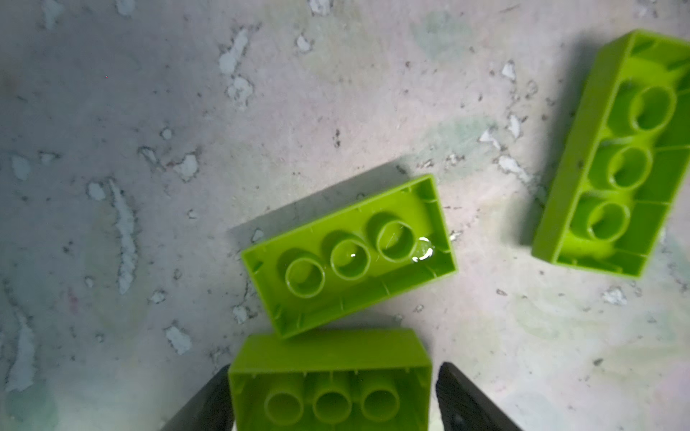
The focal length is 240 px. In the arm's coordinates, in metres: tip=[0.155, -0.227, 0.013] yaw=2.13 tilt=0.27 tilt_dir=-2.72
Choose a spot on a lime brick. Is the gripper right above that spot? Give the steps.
Lime brick: pixel (328, 392)
Where the gripper would land: (333, 375)
Error right in the image ≈ -0.002 m
Error up in the image ≈ 0.007 m, after correcting for the viewing angle (in raw pixels, the point is below the landing spot)
Image right, in the arm's axes = (cos(yaw), sin(yaw)) = (cos(2.13), sin(2.13)) = (-0.531, 0.848)
Image up, in the arm's axes = (-sin(yaw), cos(yaw)) = (-0.848, -0.531)
Move = error right * image right + error up * image up = -0.002 * (-0.531, 0.848) + 0.007 * (-0.848, -0.531) = (-0.005, -0.005) m
Target = tip + move = (0.155, -0.227) + (-0.005, -0.005) = (0.150, -0.232) m
Distance to move = sqrt((-0.005)^2 + (-0.005)^2) = 0.007 m
Lined up (within 0.02 m)? 0.007 < 0.02, so yes
